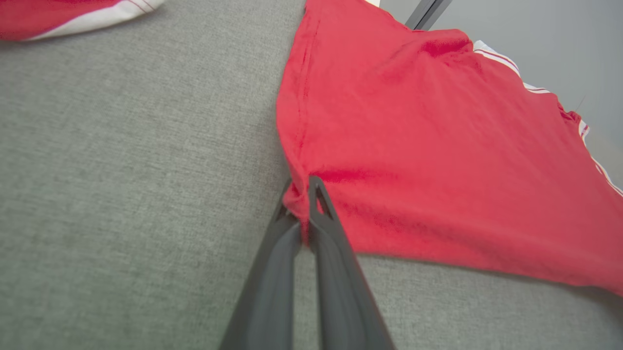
Find the distance between the spot at pixel column 290, row 109 and the camera. I need it in centimeters.

Around 15.5 centimetres

How far would I have to move to get from the spot at pixel column 358, row 152 to the spot at pixel column 249, row 51 in a straight line, in centimeters?

Around 10.9 centimetres

distance camera the spot at pixel column 390, row 221
I need it in centimeters.

Around 14.2 centimetres

Less than 13 centimetres between the lens and the spot at pixel column 256, row 43? Write 1 for yes and 0 for no.

0

Tell me the distance between the spot at pixel column 256, row 43 and the spot at pixel column 390, row 221. I need it in centimeters.

Around 16.0 centimetres

